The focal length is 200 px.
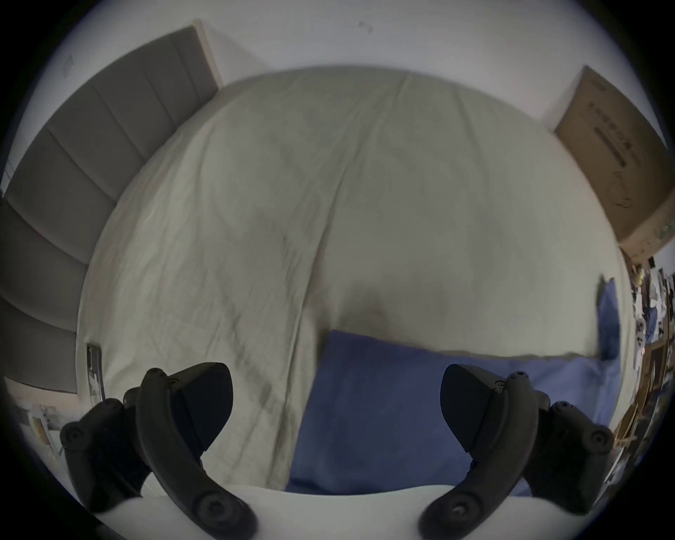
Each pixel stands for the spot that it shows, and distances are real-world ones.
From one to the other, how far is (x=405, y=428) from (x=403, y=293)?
113 mm

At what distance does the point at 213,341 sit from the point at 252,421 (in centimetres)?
7.9

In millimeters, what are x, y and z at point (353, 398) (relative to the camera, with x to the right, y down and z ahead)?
(12, 97, 131)

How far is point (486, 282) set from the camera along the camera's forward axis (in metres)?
0.159

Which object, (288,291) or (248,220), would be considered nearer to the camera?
(288,291)

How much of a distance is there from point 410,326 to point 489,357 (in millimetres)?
85

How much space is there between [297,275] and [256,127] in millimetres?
299

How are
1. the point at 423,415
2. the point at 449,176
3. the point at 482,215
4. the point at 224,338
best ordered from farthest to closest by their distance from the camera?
the point at 449,176 > the point at 482,215 > the point at 224,338 > the point at 423,415

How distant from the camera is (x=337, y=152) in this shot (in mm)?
229

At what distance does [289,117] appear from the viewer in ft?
0.913

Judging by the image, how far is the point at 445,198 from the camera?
196 millimetres

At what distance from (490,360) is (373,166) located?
241 millimetres

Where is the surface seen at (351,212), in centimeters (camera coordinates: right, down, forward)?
(1.3, -5.8, 19.2)

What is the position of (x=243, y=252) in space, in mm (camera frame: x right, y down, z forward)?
(-92, -18, 181)

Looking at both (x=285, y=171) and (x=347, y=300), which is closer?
(x=347, y=300)

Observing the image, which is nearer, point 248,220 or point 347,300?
point 347,300

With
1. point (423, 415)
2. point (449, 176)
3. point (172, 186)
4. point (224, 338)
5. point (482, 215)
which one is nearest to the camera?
point (423, 415)

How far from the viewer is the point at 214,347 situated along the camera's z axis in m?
0.149

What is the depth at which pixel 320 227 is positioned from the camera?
0.187m

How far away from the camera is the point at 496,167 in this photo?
220 mm

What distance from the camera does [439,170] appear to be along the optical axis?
213mm

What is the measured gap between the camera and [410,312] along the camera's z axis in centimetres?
15.4

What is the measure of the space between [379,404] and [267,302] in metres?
0.124
